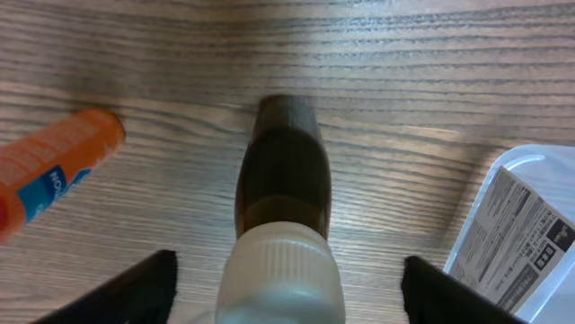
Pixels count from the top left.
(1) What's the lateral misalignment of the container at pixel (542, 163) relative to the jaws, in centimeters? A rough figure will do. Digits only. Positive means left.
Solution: -15
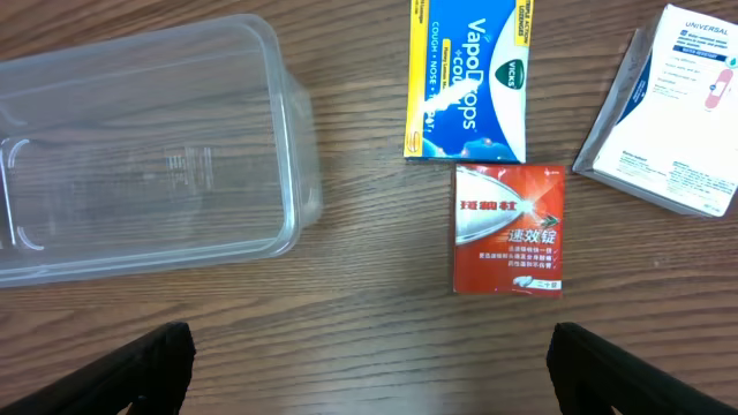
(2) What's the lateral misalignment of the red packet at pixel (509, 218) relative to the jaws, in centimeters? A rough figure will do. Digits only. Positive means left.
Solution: -9
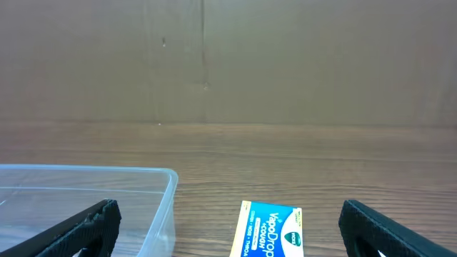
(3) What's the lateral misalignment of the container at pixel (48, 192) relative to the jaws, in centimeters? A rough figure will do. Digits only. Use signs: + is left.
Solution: +24
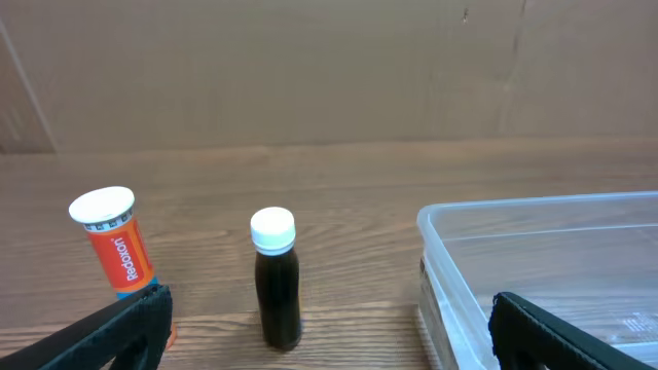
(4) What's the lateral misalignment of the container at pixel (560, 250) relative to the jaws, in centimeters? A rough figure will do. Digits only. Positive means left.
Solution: -21
